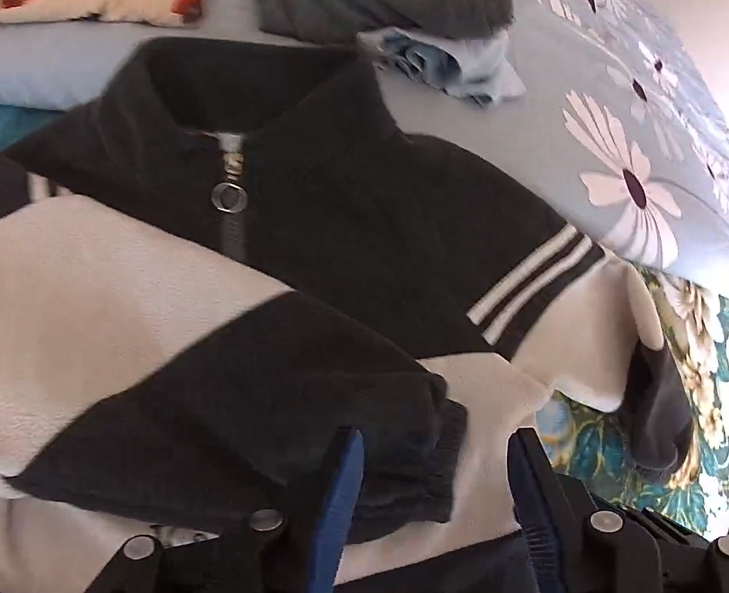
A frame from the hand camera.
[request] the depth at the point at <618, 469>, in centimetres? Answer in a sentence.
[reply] The camera is separated from the point at <618, 469> by 32.0 cm.
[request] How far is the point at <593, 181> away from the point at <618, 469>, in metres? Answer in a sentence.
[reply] The vector from the point at <593, 181> to the point at <618, 469> has a length of 0.268 m.
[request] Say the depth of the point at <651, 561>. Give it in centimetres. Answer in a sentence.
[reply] The depth of the point at <651, 561> is 5.4 cm.
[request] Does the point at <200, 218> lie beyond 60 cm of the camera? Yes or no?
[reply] no
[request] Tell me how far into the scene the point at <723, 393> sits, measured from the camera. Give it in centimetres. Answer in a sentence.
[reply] Looking through the camera, the point at <723, 393> is about 43.9 cm away.
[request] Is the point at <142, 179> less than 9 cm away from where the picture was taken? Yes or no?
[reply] no
